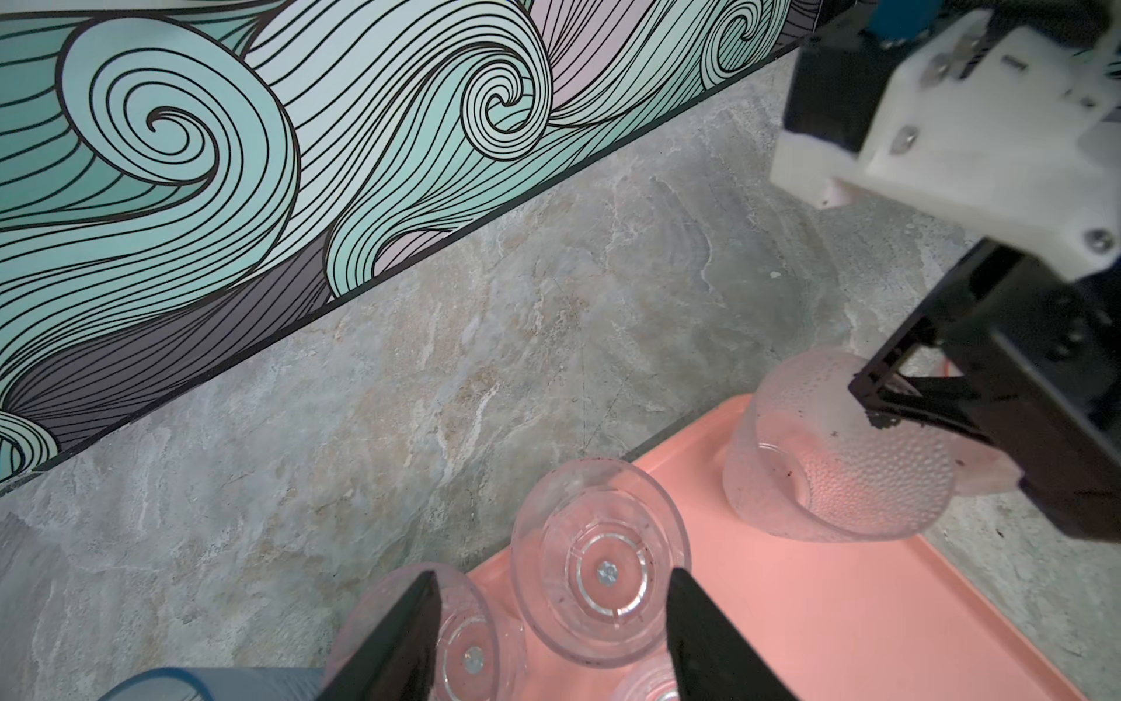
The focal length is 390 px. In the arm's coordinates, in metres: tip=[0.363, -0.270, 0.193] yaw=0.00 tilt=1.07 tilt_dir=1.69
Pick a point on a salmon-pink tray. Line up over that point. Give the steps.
Salmon-pink tray: pixel (866, 621)
Where the gripper would land: (615, 616)
Gap right in the image ≈ 0.140 m
Gap up in the image ≈ -0.003 m
Image right, in the arm's axes = (cos(yaw), sin(yaw)) = (cos(0.00), sin(0.00)) = (1.000, 0.000)
Image up, in the arm's axes = (-sin(yaw), cos(yaw)) = (0.000, 1.000)
Move = gap right × image right + gap up × image up = 0.140 × (1.000, 0.000) + (-0.003) × (0.000, 1.000) = (0.140, -0.003) m
Target = tip + move = (0.363, -0.270) + (0.140, -0.003) = (0.503, -0.273) m
Distance to move = √(0.140² + (-0.003)²) = 0.140 m
Lined up already (within 0.02 m)? 0.140 ≥ 0.02, so no
